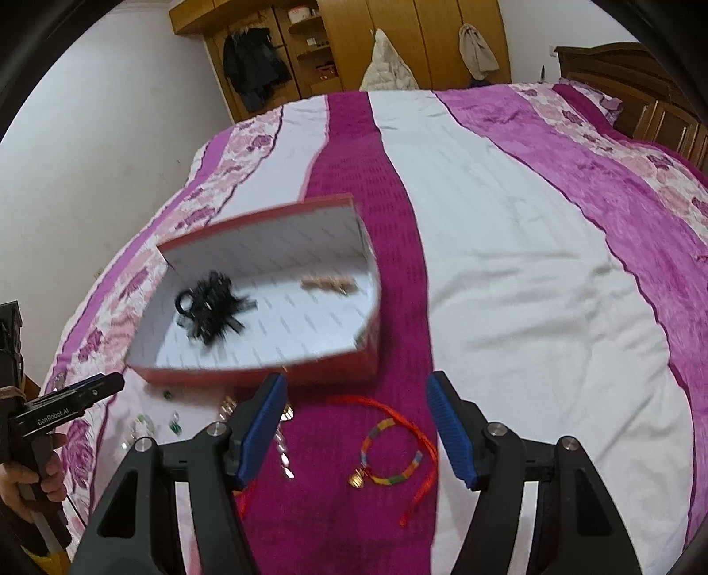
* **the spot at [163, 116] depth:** 141.1 cm
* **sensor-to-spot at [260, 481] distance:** 16.6 cm
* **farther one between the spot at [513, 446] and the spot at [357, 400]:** the spot at [357, 400]
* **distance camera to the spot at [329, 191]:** 45.4 cm
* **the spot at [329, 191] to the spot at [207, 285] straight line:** 28.5 cm
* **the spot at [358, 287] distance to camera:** 28.1 cm
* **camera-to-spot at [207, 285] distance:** 27.0 cm
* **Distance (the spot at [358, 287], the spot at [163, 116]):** 251.9 cm
